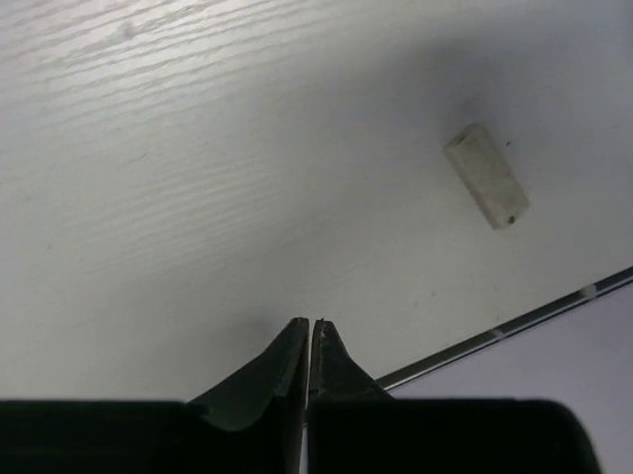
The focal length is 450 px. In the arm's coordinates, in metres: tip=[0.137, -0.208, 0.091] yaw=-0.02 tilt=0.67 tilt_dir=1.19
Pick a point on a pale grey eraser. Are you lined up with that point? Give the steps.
Pale grey eraser: pixel (474, 154)
Where the gripper would land, going straight down: (273, 270)
Gap right in the picture ≈ 0.100 m
Gap up in the picture ≈ 0.057 m
Picture right, in the arm's axes = (cos(yaw), sin(yaw)) = (cos(-0.02), sin(-0.02)) = (1.000, -0.020)
Picture up, in the arm's axes = (-sin(yaw), cos(yaw)) = (0.020, 1.000)
Move = gap right * picture right + gap up * picture up = 0.100 * (1.000, -0.020) + 0.057 * (0.020, 1.000) = (0.101, 0.055) m
Goal = tip + move = (0.137, -0.208) + (0.101, 0.055) = (0.238, -0.153) m
Length of the move = sqrt(0.101^2 + 0.055^2) = 0.115 m
Lined up (within 0.02 m)? 0.115 >= 0.02, so no
